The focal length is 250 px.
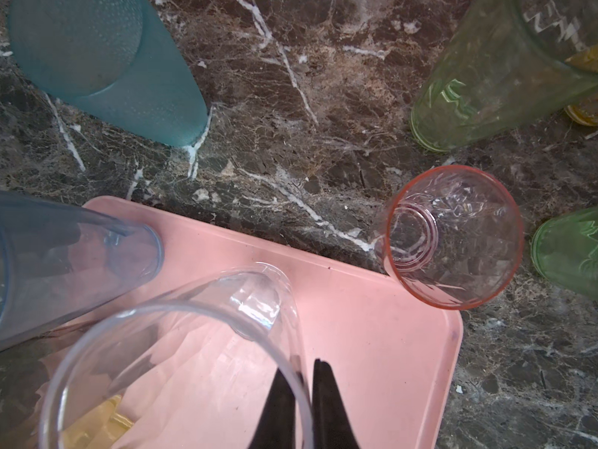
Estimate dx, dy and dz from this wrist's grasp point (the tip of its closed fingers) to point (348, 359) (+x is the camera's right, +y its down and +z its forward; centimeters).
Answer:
(4.9, 6.9, 14.7)

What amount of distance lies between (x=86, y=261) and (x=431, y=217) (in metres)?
0.275

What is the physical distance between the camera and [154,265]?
0.239 metres

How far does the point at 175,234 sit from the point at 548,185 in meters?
0.366

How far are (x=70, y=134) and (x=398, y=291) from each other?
362 mm

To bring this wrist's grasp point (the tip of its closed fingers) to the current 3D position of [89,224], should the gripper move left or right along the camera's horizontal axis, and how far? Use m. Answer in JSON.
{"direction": "left", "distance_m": 0.137}

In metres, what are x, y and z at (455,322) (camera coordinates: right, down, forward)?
(0.145, 0.085, 0.230)

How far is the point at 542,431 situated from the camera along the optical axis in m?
0.233

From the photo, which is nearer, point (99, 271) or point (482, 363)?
point (99, 271)

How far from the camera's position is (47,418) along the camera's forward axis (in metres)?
0.065

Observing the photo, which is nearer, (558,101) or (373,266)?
(558,101)

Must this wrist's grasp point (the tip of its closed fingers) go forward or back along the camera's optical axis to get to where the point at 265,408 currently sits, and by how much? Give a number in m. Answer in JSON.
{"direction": "back", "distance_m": 0.025}

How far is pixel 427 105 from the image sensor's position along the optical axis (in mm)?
204

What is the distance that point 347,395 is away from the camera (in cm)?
23.9

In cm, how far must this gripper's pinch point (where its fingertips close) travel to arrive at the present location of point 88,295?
15.3

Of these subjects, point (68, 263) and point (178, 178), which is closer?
point (68, 263)

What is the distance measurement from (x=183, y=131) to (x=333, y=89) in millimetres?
148

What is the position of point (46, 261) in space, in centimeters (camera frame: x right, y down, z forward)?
(-12.9, 1.8, 12.8)

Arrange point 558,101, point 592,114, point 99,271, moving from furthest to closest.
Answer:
point 592,114 → point 99,271 → point 558,101

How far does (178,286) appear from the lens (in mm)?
249

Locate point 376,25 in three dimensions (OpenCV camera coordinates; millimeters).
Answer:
(76, -183, 253)

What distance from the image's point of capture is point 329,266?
9.55 inches

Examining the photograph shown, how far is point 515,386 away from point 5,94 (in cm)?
58.1

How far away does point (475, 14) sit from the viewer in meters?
0.136

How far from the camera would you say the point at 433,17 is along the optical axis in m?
0.251

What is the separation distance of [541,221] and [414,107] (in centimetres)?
16.0

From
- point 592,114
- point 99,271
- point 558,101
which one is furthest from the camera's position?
point 592,114
